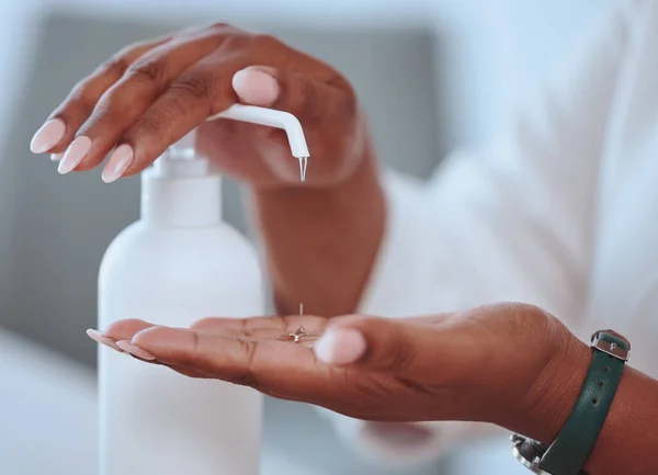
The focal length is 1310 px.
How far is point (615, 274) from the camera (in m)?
0.723
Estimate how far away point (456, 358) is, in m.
0.404
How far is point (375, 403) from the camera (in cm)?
42.3
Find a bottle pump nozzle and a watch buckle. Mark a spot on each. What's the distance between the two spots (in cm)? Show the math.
Bottle pump nozzle: pixel (260, 120), depth ≈ 48.3 cm
Watch buckle: pixel (610, 347), depth ≈ 46.2 cm
Gap in the image plane ≈ 14.9 cm
Depth gap = 48.3 - 46.2 = 2.1 cm
Straight-line distance = √(gap in the image plane² + depth gap²) = √(14.9² + 2.1²) = 15.0 cm
